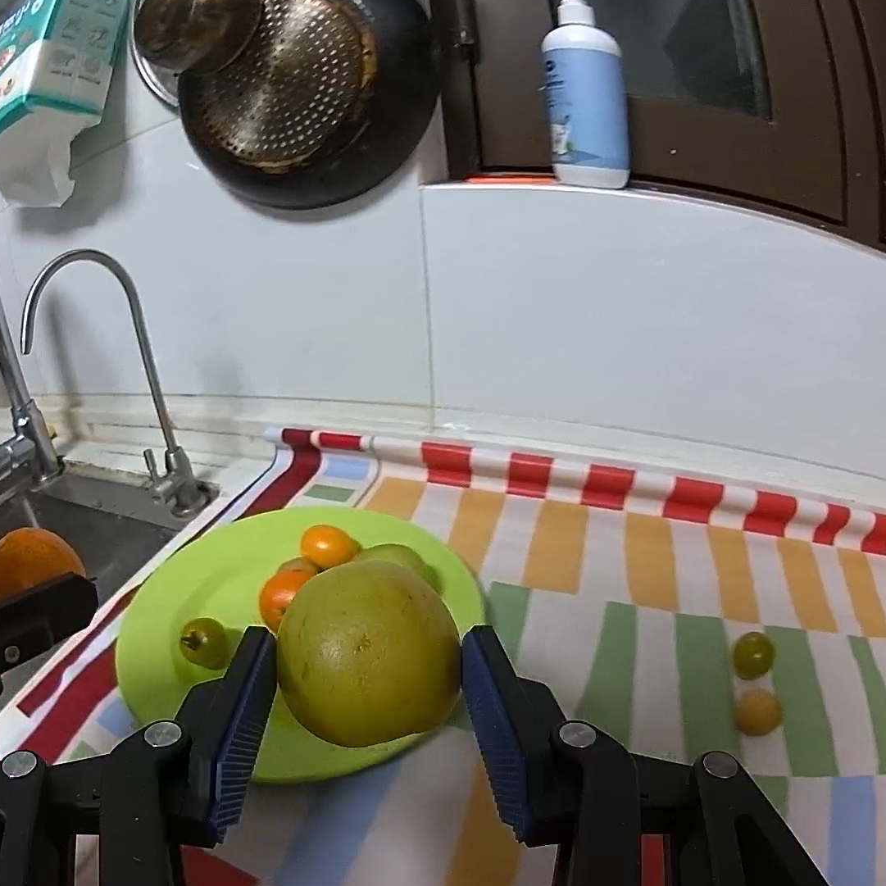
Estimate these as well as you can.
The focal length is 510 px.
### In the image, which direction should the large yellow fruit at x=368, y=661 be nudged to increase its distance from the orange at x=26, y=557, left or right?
Right.

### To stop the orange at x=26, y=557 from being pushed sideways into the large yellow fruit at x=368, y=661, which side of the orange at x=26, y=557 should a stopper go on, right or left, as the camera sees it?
Right.

